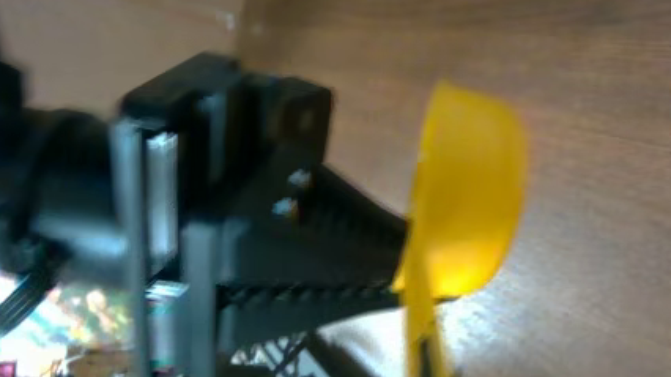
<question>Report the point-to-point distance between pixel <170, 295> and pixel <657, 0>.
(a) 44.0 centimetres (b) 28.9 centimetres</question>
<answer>b</answer>
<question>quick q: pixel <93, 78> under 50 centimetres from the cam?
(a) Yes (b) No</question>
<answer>b</answer>
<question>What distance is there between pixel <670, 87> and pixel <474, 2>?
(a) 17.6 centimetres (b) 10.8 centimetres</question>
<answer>a</answer>
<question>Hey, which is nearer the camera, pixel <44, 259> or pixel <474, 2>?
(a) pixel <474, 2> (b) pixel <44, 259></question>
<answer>b</answer>
